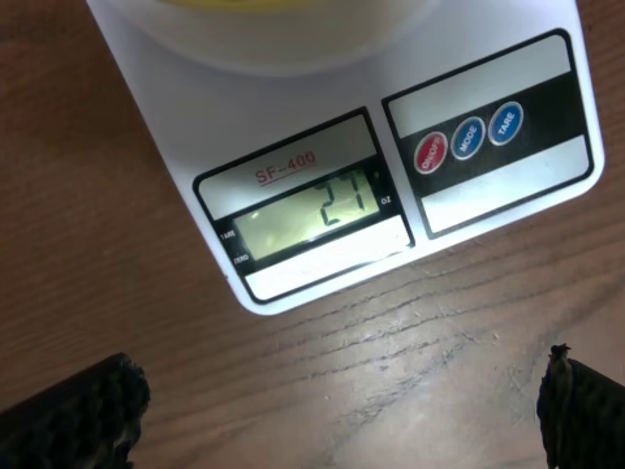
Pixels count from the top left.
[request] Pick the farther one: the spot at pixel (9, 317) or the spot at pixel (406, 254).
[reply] The spot at pixel (9, 317).
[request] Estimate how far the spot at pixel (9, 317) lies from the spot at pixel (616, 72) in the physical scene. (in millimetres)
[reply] 274 millimeters.
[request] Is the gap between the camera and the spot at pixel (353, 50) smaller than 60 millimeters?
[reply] No.
